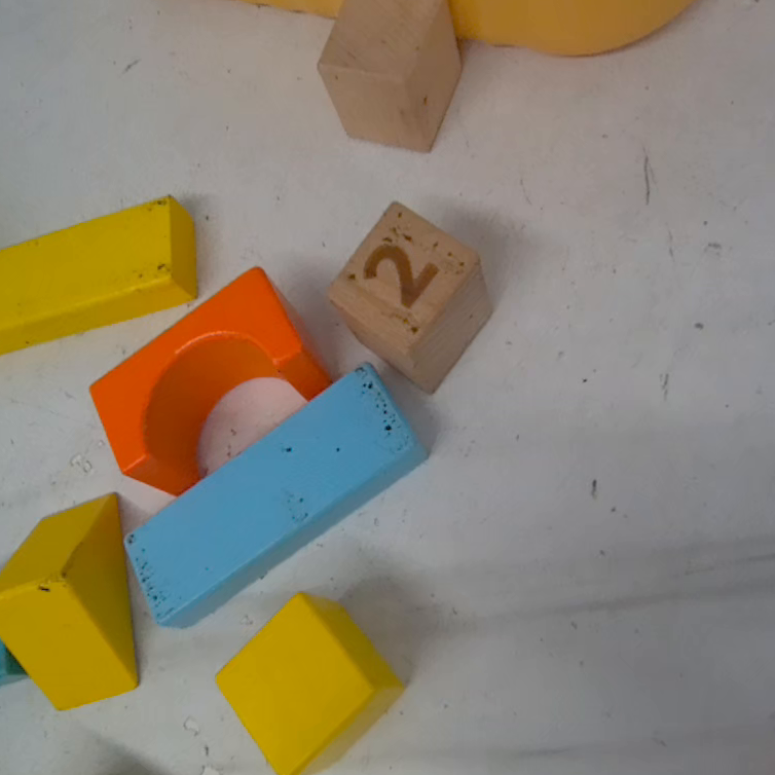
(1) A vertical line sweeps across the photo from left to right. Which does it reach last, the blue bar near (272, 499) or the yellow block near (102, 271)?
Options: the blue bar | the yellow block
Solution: the blue bar
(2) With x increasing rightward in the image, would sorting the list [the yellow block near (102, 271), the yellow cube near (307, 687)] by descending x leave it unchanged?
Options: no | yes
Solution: no
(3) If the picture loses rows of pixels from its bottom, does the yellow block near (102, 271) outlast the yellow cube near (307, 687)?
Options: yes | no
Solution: yes
